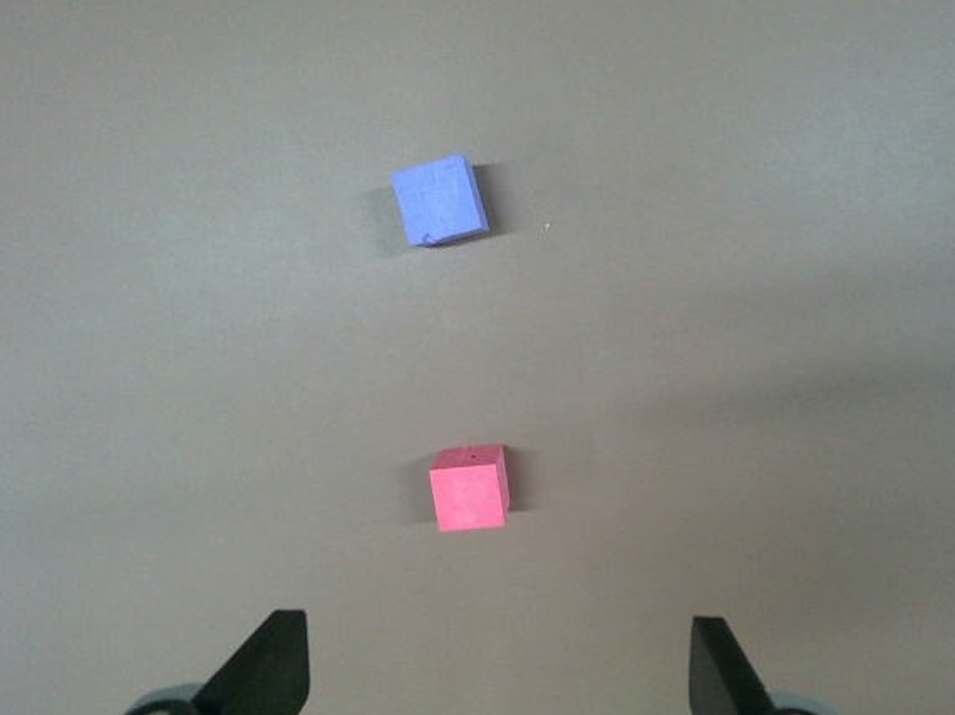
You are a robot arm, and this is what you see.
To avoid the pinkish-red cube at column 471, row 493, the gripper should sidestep right.
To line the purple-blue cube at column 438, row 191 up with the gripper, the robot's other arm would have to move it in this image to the right.
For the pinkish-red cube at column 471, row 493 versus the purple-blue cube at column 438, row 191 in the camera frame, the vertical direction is down.
